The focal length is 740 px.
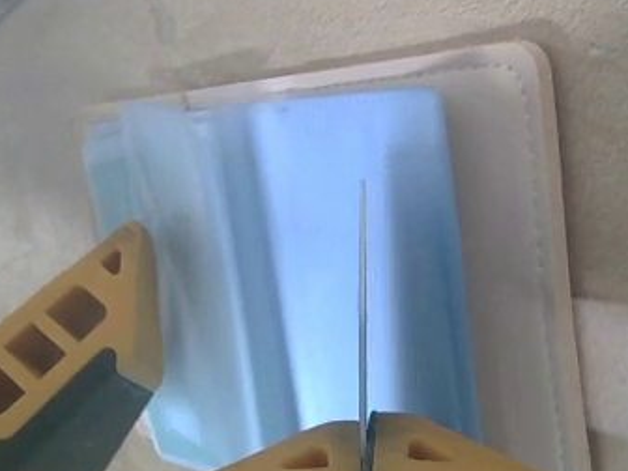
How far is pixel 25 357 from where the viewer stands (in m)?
0.160

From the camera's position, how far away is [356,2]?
0.134 m

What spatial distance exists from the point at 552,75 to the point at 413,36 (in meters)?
0.028

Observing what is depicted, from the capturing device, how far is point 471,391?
133 mm

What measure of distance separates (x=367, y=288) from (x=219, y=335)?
0.191ft

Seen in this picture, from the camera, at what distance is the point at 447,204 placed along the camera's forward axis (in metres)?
0.124

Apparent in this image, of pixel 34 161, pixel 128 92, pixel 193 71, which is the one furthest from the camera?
pixel 34 161

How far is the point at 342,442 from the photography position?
8.5cm

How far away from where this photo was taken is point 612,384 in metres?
0.114

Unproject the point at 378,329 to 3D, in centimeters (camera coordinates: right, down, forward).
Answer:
(1.3, 1.8, 14.4)

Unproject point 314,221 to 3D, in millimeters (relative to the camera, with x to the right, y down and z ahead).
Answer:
(0, -3, 151)

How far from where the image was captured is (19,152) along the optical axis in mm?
283

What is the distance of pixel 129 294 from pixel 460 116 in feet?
0.290

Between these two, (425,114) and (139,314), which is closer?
(425,114)

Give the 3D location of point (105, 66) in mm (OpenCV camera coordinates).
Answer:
(-60, -49, 214)

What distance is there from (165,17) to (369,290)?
0.090 metres

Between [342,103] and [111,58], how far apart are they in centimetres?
9.9

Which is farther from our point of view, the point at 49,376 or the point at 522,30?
the point at 49,376

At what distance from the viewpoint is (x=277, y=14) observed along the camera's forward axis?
15.1 centimetres

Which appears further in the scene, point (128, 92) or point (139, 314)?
point (128, 92)

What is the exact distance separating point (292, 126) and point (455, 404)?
0.062 m

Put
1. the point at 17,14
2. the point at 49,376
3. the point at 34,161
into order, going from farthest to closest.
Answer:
the point at 34,161, the point at 17,14, the point at 49,376

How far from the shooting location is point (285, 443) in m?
0.085
